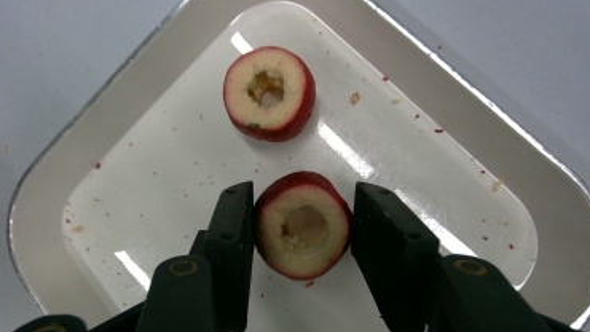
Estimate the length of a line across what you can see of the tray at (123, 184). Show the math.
Actual size ≈ 16.4 cm
Edges: (37, 159), (557, 161)
Apparent size = √((557 − 37)² + (161 − 159)²) = 520 px
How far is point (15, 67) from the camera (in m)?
0.155
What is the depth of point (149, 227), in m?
0.131
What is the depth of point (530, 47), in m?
0.111
